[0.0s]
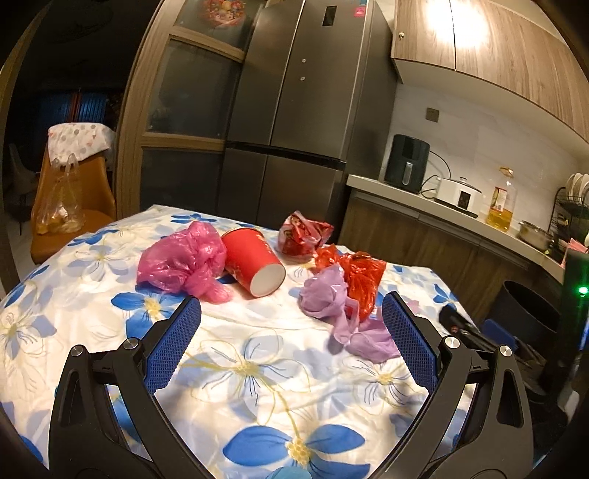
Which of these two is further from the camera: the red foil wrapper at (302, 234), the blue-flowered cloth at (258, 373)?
It would be the red foil wrapper.

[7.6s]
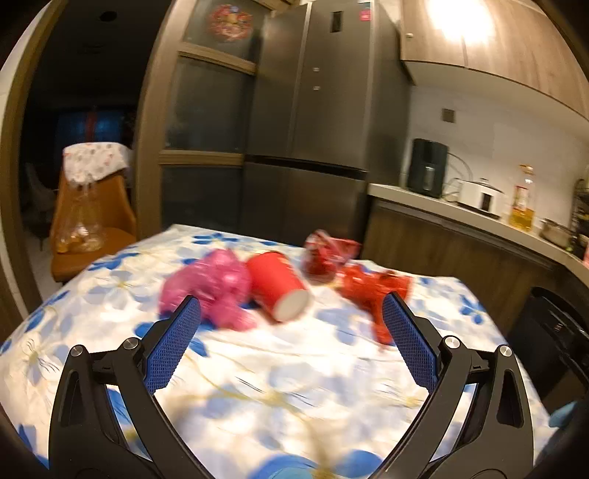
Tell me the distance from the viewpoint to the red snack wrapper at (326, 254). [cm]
Somewhere near 34 centimeters.

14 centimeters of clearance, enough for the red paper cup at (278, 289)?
Yep

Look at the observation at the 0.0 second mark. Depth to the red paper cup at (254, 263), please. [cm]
Looks like 26 centimeters.

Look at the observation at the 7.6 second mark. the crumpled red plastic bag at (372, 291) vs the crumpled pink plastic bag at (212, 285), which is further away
That would be the crumpled red plastic bag.

